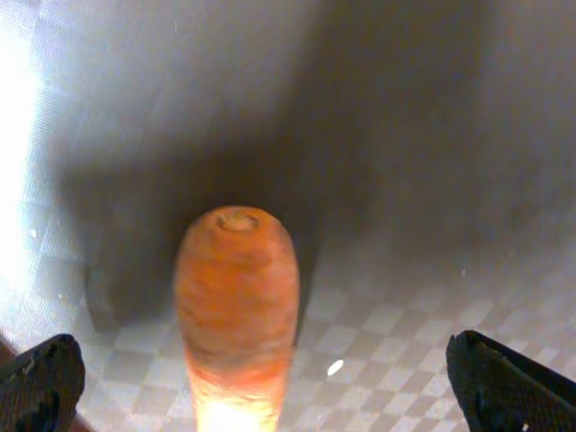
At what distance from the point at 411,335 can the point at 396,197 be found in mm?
61

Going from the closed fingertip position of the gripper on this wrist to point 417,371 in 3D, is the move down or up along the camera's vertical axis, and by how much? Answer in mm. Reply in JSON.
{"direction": "down", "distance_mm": 28}

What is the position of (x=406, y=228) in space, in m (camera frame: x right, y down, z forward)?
(0.035, 0.004, 0.120)

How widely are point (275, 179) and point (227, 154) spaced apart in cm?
1.4

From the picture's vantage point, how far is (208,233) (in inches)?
3.57

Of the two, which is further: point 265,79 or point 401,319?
point 401,319

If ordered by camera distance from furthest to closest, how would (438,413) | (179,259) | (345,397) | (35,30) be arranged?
(438,413), (345,397), (179,259), (35,30)

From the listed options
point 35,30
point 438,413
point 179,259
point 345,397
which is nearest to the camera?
point 35,30

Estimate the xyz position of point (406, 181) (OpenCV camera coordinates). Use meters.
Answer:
(0.033, -0.010, 0.112)

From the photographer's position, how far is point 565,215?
140 millimetres

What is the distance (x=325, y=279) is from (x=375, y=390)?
6.5cm

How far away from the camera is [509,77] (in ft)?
0.35

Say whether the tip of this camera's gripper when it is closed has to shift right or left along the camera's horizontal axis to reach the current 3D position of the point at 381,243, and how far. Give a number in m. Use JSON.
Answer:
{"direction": "right", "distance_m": 0.035}

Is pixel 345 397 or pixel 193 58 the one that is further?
pixel 345 397

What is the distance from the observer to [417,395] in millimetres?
167

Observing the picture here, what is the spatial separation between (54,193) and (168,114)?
0.102 feet

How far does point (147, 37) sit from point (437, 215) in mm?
93

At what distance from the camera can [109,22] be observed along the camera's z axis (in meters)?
0.07

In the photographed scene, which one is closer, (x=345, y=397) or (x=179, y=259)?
(x=179, y=259)

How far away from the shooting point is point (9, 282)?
0.292ft

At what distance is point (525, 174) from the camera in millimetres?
125

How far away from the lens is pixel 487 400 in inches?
3.12

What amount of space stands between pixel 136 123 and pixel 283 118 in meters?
0.03

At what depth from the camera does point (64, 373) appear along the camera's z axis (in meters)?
0.09

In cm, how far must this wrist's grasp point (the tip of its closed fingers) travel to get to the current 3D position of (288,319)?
1.2

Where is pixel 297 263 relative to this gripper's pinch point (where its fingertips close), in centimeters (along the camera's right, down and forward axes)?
(1.0, -2.0, 1.9)

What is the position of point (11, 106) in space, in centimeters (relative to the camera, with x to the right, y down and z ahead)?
(-5.5, -2.2, 7.3)
